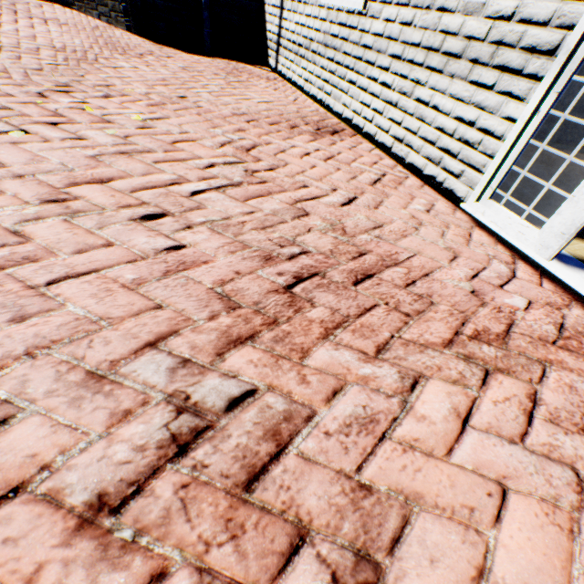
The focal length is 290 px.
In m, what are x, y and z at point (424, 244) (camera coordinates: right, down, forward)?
(0.90, -0.32, 1.97)

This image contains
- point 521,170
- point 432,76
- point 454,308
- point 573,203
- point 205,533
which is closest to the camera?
point 205,533

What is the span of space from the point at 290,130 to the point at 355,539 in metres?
3.38

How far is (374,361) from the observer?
3.99 feet

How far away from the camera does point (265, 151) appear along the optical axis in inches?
102

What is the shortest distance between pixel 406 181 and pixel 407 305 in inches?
68.1

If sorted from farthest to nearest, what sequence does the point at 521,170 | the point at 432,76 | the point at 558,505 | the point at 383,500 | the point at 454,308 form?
the point at 521,170
the point at 432,76
the point at 454,308
the point at 558,505
the point at 383,500

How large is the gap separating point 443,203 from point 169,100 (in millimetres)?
2957

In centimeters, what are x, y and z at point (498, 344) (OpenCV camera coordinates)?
(101, 26, 142)

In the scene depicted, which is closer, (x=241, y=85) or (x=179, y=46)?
(x=241, y=85)

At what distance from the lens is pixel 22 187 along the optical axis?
1.60m

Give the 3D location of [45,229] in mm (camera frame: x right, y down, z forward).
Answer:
(-1191, -302, 1409)

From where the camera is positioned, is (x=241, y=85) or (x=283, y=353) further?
(x=241, y=85)

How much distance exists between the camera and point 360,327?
4.39 feet

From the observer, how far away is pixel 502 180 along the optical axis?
2113 mm

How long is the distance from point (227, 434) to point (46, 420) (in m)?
0.52

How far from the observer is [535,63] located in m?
1.79

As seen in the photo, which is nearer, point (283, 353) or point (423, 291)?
point (283, 353)

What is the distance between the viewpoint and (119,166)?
1950mm

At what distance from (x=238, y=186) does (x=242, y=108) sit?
197 centimetres

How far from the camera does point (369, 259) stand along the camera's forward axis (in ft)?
5.66

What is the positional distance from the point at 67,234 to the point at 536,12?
2.93 metres

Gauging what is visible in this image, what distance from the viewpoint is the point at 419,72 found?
2.56 meters
